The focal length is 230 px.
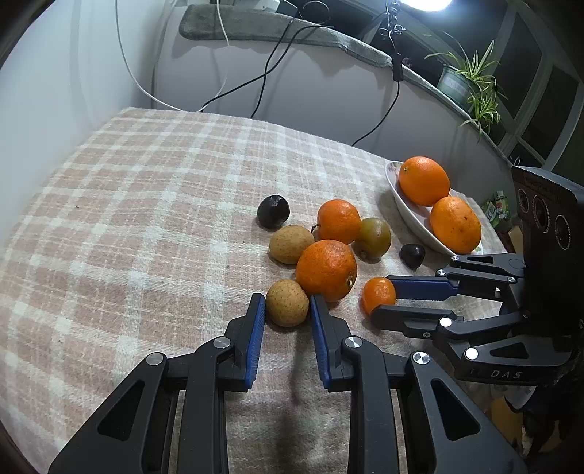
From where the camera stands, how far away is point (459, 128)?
44.0 centimetres

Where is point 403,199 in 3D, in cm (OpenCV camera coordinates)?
(15.1, -5.5, 26.2)

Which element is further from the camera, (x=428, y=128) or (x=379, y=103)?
(x=428, y=128)

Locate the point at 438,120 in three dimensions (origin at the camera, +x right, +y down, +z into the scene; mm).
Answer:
(399, -322, 431)

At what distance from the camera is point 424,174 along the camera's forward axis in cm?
22.5

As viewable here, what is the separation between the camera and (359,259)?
0.179 metres

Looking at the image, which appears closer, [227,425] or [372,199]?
[227,425]

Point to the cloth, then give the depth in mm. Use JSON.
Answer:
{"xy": [145, 218], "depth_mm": 139}

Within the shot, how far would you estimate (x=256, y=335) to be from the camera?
0.087m

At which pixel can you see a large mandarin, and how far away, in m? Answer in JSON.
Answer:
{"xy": [326, 269], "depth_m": 0.119}

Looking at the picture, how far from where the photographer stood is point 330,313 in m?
0.136

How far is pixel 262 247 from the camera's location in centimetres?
15.6

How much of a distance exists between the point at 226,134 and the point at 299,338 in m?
0.238

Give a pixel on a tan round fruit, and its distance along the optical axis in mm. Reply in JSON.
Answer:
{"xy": [287, 302], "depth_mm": 114}

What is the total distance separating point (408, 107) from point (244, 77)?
1.262 feet

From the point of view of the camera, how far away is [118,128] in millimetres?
198

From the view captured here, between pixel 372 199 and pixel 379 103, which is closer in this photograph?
pixel 372 199

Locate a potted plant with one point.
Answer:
[471,84]

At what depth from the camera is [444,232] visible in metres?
0.206

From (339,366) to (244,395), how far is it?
56 millimetres

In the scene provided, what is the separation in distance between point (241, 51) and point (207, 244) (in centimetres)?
40.4
